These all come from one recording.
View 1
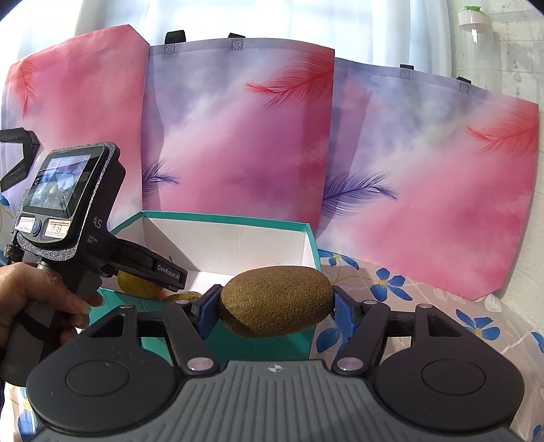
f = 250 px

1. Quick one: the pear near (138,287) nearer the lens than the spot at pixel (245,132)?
Yes.
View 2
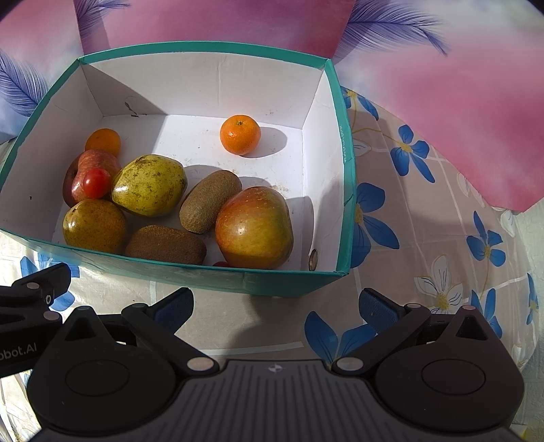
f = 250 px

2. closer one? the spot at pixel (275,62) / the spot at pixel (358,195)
The spot at pixel (275,62).
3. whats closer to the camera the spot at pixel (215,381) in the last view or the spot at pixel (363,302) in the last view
The spot at pixel (215,381) in the last view.
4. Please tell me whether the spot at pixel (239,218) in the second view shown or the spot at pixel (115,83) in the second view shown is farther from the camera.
The spot at pixel (115,83) in the second view shown.
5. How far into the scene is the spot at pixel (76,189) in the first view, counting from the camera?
Roughly 122 millimeters.
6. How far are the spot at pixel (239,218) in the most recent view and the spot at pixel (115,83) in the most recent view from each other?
Roughly 235 millimeters.
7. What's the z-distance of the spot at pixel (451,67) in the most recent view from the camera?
Roughly 232 millimeters.
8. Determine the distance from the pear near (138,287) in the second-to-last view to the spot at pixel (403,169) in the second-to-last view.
Roughly 464 millimeters.
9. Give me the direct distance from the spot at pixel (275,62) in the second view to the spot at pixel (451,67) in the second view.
Roughly 253 millimeters.
